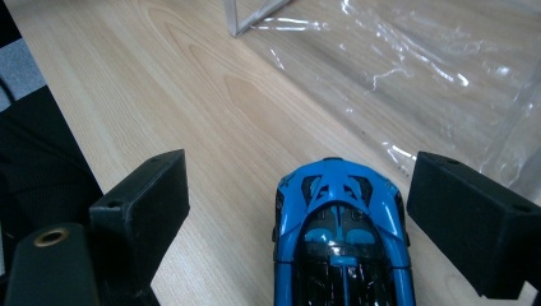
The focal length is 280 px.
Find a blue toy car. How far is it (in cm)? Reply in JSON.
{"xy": [342, 265], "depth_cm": 12.3}
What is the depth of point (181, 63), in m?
0.25
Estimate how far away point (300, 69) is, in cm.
23.1
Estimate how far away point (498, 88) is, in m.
0.20
